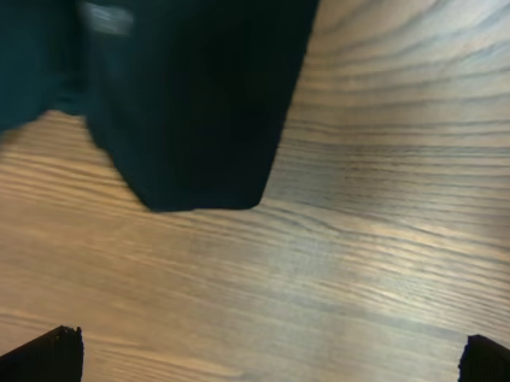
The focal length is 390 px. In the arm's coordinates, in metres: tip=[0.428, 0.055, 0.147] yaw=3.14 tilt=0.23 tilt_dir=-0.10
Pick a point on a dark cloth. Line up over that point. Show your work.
Dark cloth: pixel (175, 65)
Going straight down, the gripper lands at: (329, 166)
Gap right in the picture ≈ -0.071 m
Gap up in the picture ≈ 0.056 m
Picture right, in the arm's axes = (cos(yaw), sin(yaw)) = (cos(3.14), sin(3.14)) = (-1.000, 0.002)
Picture up, in the arm's axes = (-sin(yaw), cos(yaw)) = (-0.002, -1.000)
Move = gap right × picture right + gap up × picture up = -0.071 × (-1.000, 0.002) + 0.056 × (-0.002, -1.000) = (0.071, -0.056) m
New position = tip + move = (0.428, 0.055) + (0.071, -0.056) = (0.499, -0.001) m
Distance to move = √(0.071² + (-0.056)²) = 0.090 m
Lined up to begin with (within 0.02 m)? 0.090 ≥ 0.02, so no
